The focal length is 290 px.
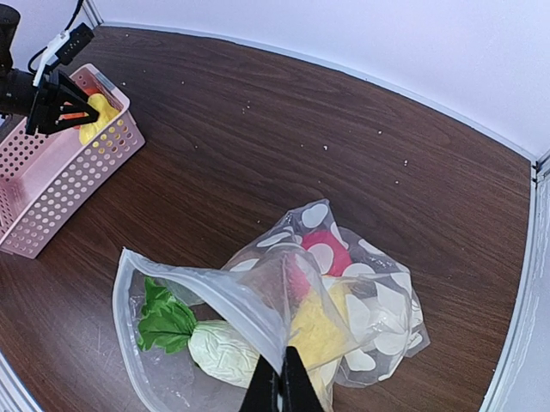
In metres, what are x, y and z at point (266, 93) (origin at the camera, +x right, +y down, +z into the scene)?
(-0.019, -0.173, 0.436)

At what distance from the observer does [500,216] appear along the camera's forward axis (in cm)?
32.8

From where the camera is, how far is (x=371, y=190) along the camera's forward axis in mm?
356

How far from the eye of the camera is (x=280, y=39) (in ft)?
1.575

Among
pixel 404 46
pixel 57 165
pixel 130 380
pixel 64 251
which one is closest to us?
pixel 130 380

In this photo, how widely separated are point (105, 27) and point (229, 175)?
2.206 ft

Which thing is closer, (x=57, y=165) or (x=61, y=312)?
(x=61, y=312)

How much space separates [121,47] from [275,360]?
0.730 metres

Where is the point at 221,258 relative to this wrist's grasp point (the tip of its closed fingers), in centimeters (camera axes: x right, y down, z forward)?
(-6.9, 0.9, 24.0)

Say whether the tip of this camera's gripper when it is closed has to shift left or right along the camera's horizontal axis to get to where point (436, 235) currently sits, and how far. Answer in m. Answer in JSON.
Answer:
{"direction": "right", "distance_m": 0.195}

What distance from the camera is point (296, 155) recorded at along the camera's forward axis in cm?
38.4

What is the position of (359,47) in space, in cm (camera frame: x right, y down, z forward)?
(13.2, -25.7, 41.8)

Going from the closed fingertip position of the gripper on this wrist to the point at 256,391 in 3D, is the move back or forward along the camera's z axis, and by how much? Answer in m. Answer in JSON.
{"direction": "back", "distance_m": 0.027}

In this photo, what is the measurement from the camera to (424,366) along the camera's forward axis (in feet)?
0.864

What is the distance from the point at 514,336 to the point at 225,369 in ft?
1.153

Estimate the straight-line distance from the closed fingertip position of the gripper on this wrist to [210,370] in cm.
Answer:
13.2

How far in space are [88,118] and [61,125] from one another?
0.139 ft

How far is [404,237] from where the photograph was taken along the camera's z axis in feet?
1.076

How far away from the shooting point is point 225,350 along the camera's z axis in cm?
19.3

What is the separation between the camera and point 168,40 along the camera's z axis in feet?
1.751

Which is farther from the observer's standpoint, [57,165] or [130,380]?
[57,165]

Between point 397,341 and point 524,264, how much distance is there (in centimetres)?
26.1

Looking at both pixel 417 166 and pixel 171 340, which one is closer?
pixel 171 340

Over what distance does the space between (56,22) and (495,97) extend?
1064 millimetres

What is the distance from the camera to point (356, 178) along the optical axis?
1.196 feet

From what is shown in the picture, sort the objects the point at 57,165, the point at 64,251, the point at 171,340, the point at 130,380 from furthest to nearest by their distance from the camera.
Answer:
the point at 57,165 > the point at 64,251 > the point at 130,380 > the point at 171,340

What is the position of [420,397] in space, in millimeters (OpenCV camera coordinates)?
(158, 216, 248)
